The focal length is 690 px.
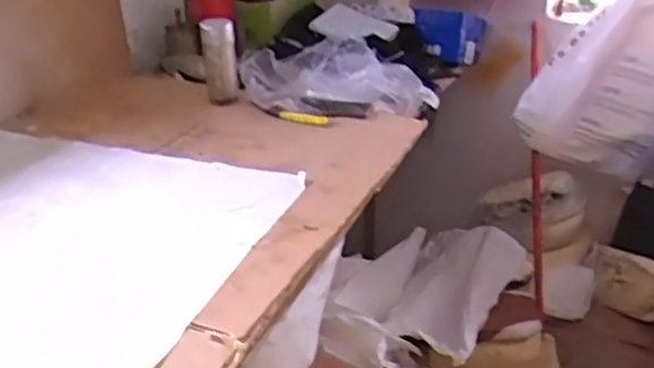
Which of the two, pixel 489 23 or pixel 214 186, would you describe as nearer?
pixel 214 186

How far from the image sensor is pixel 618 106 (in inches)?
72.46

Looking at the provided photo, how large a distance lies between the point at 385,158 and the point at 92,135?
2.436ft

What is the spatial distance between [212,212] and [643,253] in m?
1.45

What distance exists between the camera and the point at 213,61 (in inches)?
65.63

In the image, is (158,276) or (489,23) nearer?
(158,276)

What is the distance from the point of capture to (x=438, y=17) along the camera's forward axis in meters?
2.16

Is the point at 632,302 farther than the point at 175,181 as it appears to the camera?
Yes

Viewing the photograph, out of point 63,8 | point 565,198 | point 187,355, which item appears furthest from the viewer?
point 565,198

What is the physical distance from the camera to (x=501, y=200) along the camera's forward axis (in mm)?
2281

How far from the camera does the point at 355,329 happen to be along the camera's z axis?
1.72 m

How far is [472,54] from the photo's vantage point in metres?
2.29

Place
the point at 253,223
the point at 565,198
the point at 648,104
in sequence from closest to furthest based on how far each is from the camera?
the point at 253,223 → the point at 648,104 → the point at 565,198

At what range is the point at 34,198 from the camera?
1.22m

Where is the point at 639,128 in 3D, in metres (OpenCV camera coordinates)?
(0.843, -0.149, 1.891)

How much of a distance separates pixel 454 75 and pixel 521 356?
2.536 ft

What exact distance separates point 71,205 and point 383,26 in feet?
3.95

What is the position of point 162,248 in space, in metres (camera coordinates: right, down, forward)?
(-0.292, 0.114, 1.217)

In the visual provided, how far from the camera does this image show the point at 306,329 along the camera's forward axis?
3.463 feet

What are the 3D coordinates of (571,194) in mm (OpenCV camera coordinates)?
(703, 29, 2014)

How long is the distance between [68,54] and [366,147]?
30.90 inches

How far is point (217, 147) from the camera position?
1484 mm

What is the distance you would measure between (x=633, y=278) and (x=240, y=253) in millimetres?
1343
